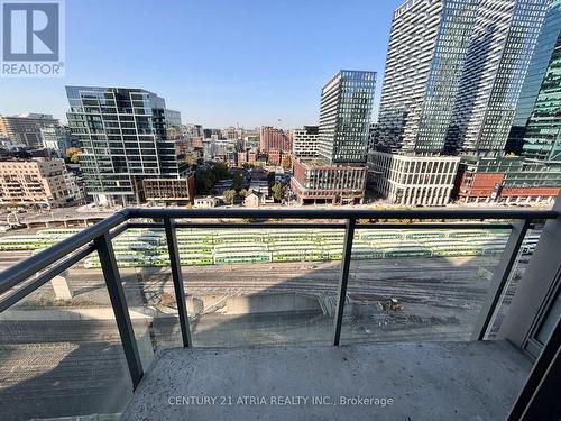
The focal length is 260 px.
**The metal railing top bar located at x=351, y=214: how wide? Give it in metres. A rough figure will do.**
Approximately 0.05 metres.

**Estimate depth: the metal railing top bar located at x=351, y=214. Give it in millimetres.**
Maybe 1694 millimetres.

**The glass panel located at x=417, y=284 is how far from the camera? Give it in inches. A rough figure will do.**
Depth: 75 inches.

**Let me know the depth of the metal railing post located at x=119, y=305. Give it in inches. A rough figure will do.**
The metal railing post located at x=119, y=305 sits about 65 inches away.

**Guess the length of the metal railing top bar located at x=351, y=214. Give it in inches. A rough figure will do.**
About 112 inches, I think.

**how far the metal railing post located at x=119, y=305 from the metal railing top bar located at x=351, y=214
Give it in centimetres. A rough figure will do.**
Somewhere around 159 centimetres.

